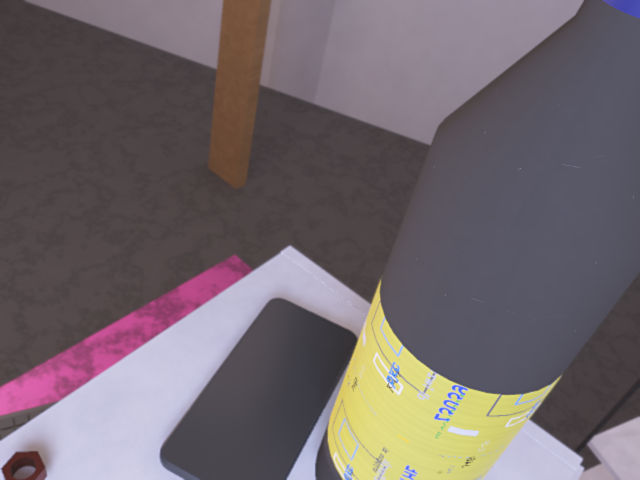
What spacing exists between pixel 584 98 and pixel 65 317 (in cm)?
195.3

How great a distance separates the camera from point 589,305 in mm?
216

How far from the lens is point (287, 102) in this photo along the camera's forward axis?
308.9 cm

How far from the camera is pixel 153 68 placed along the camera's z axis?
308.4 centimetres

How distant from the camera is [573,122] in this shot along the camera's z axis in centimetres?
19.0

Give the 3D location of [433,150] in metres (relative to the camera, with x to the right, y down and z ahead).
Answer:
(0.041, -0.032, 0.226)

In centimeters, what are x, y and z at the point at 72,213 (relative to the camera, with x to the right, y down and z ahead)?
(-88.2, -9.4, 225.3)

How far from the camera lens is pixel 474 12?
2.618 metres

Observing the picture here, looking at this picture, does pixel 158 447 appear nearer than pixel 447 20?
Yes

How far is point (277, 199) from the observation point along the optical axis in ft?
8.298

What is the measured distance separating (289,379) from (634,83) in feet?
0.944

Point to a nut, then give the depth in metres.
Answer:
(22, 462), 0.343 metres

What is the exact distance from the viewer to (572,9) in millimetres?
2488

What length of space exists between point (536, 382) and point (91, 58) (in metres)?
3.175

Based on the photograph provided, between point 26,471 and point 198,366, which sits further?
point 198,366

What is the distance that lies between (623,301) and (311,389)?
238.9cm

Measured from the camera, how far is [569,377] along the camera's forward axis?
6.996 ft
